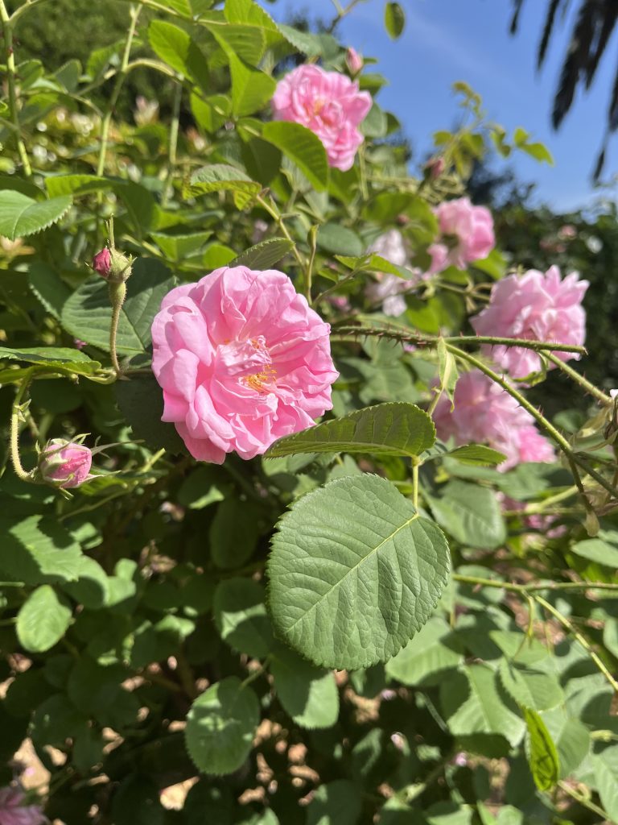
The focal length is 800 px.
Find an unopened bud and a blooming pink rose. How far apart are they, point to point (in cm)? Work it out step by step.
Unopened bud: at (65, 462), depth ≈ 27.6 cm
Blooming pink rose: at (240, 362), depth ≈ 29.1 cm
Offset in the image plane ≈ 6.9 cm
Depth offset = 29.1 - 27.6 = 1.5 cm
Distance = √(offset in the image plane² + depth offset²) = √(6.9² + 1.5²) = 7.1 cm
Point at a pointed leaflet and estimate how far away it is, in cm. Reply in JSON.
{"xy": [353, 574], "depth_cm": 26.1}
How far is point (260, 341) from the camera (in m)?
0.303
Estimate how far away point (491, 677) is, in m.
0.418
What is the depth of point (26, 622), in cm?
38.7
